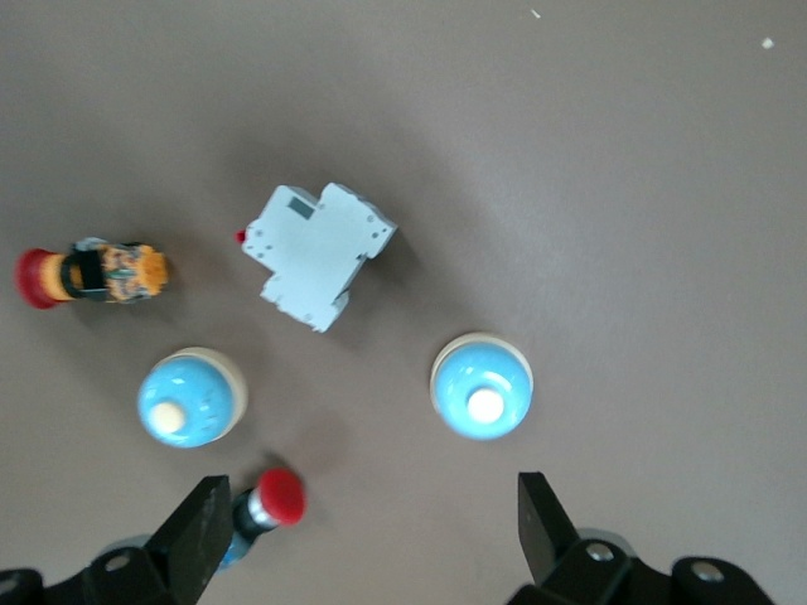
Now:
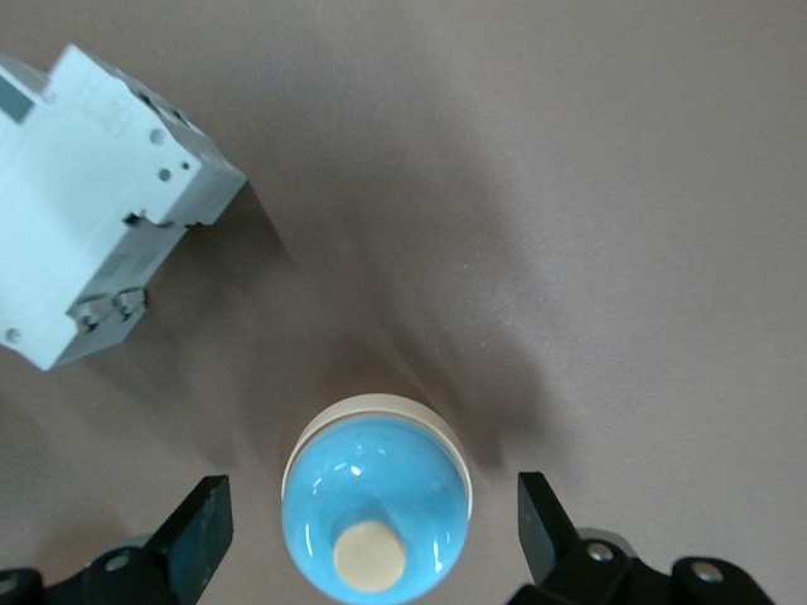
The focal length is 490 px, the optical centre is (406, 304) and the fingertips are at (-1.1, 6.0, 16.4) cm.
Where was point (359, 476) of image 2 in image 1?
[477, 371]
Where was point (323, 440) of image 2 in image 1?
[454, 356]
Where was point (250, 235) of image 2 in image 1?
[398, 254]
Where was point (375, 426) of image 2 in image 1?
[480, 349]
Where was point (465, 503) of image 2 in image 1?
[529, 384]
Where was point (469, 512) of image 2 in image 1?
[532, 388]
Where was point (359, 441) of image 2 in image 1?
[474, 356]
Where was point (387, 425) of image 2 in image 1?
[487, 348]
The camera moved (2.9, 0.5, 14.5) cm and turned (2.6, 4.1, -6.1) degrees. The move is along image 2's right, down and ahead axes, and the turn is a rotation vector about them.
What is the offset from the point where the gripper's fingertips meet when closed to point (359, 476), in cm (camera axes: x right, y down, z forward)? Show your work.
Match in image 1: (477, 371)
Lens distortion: small
Corrected for the turn = (477, 371) rotated by (-2.6, -4.1, 6.1) degrees = (433, 399)
Parallax in y = 399 - 476 = -77 px
Pixels from centre = 399 - 304 = 95 px
Depth = (focal length * move down - pixels from centre * move ahead) / parallax = (490 * 0.5 - 95 * 14.5) / (-77) = (245 - 1377.5) / (-77) = -1132.5 / (-77) = 14.7 cm
Right of the camera = (x - centre x) * depth / focal length = (359 - 406) * 14.7 / 490 = -1.4 cm
Down from the camera = (y - centre y) * depth / focal length = (476 - 304) * 14.7 / 490 = 5.2 cm
From the fingertips = (right, down, depth) - fingertips = (-1.4, 5.2, 14.7) - (-1.1, 6.0, 16.4) = (-0.3, -0.8, -1.7) cm
Is that point where the fingertips would close? yes
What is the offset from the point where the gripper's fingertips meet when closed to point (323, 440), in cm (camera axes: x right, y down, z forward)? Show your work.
Match in image 1: (454, 356)
Lens distortion: small
Corrected for the turn = (454, 356) rotated by (-2.6, -4.1, 6.1) degrees = (412, 381)
Parallax in x = 412 - 323 = 89 px
Pixels from centre = 412 - 406 = 6 px
Depth = (focal length * move right - pixels from centre * move ahead) / parallax = (490 * 2.9 - 6 * 14.5) / 89 = (1421 - 87) / 89 = 1334 / 89 = 15.0 cm
Right of the camera = (x - centre x) * depth / focal length = (323 - 406) * 15.0 / 490 = -2.5 cm
Down from the camera = (y - centre y) * depth / focal length = (440 - 304) * 15.0 / 490 = 4.2 cm
From the fingertips = (right, down, depth) - fingertips = (-2.5, 4.2, 15.0) - (-1.1, 6.0, 16.4) = (-1.4, -1.8, -1.4) cm
Is that point where the fingertips would close? no
